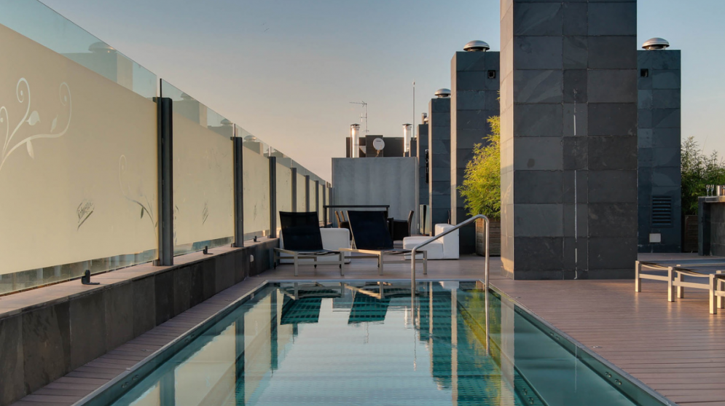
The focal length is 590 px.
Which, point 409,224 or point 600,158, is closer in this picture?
point 600,158

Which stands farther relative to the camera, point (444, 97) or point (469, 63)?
point (444, 97)

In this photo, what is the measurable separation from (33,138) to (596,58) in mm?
7352

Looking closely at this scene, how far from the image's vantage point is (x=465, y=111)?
44.7ft

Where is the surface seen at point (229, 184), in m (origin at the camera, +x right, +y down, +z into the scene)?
(-1.74, -0.24, 7.62)

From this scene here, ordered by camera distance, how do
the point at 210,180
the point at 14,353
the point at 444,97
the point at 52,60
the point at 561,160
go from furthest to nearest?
the point at 444,97
the point at 561,160
the point at 210,180
the point at 52,60
the point at 14,353

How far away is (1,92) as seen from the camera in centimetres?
299

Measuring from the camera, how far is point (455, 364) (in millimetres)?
3691

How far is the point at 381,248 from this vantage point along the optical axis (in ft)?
30.9

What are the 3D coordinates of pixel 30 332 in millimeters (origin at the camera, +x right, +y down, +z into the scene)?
(-1725, 671, 3039)

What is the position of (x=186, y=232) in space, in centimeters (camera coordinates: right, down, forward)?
(-179, 30, 595)

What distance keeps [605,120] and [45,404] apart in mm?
7632

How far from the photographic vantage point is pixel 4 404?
109 inches

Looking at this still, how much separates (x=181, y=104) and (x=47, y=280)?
268 cm

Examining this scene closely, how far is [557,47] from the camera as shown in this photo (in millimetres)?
8243

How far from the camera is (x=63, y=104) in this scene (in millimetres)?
3625

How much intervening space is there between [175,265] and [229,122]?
289 centimetres

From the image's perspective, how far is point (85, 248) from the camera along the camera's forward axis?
12.9 feet

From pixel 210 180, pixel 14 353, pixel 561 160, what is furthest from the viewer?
pixel 561 160

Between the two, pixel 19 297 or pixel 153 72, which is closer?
pixel 19 297

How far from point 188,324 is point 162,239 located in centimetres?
87

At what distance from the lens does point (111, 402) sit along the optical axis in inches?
112

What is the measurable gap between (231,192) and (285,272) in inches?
78.1
